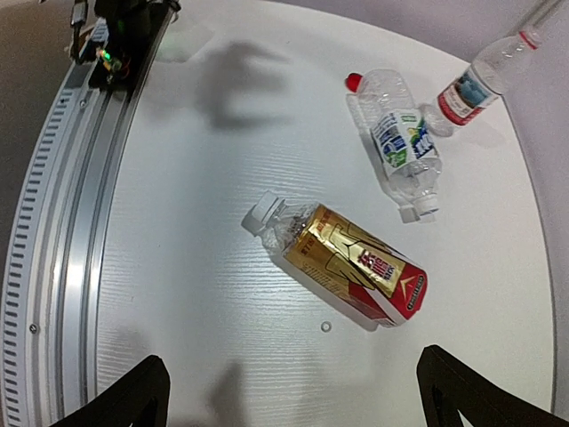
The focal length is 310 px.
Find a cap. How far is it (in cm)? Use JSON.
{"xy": [258, 217], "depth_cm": 33.2}
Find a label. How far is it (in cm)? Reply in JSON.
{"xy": [467, 97], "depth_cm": 34.6}
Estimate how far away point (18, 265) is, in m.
0.254
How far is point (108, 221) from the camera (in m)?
0.298
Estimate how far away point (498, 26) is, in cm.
51.4
